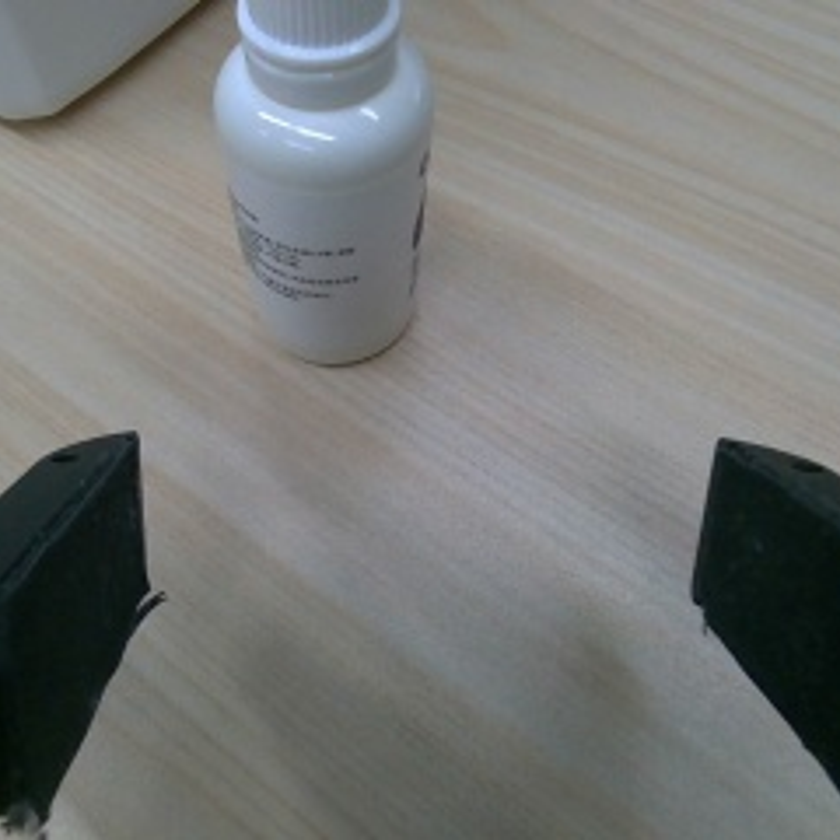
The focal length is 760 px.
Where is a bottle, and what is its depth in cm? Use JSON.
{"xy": [323, 96], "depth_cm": 9.8}
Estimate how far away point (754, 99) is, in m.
0.175
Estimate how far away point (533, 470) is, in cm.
13.3
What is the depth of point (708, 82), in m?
0.178
